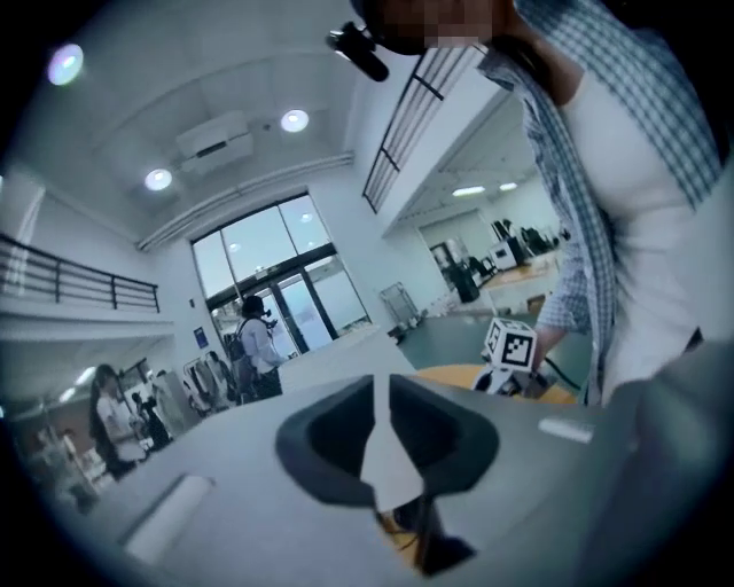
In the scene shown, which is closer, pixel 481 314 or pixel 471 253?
pixel 481 314

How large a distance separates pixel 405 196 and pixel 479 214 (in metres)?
3.70

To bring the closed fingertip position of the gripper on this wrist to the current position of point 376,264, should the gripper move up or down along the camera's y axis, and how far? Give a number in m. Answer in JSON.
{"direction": "up", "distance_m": 0.690}

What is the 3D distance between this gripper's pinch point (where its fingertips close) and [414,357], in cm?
251.8

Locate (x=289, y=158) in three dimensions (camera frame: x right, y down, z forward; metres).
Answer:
(-1.907, -3.032, 3.111)

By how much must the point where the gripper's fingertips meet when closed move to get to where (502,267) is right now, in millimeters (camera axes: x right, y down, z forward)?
(2072, -447, 2280)

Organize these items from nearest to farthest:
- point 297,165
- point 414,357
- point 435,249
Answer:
1. point 414,357
2. point 297,165
3. point 435,249

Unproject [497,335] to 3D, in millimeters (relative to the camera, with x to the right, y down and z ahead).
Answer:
(218, 77, 262)

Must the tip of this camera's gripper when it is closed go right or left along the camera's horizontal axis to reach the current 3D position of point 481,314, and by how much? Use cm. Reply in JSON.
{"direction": "right", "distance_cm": 176.1}

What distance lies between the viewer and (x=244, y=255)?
11.017 ft

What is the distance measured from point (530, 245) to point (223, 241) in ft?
24.83

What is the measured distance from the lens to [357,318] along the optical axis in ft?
13.06

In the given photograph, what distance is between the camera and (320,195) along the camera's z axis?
11.925 feet

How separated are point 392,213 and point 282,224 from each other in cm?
253.3

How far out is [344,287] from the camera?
13.086ft

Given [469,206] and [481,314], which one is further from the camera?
[469,206]

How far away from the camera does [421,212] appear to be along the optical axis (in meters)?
4.17

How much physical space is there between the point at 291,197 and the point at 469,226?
5.05 metres

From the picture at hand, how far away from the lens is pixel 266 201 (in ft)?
11.12

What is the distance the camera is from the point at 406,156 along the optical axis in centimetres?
232.1

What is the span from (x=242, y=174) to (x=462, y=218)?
5903 mm

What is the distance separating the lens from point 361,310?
13.181 ft

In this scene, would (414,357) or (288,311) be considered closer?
(414,357)

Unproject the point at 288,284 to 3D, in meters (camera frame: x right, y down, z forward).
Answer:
(-1.915, -0.161, 3.642)

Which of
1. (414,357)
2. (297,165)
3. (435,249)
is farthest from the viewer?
(435,249)

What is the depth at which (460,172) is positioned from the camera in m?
2.64

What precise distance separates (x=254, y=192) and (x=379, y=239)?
3.17m
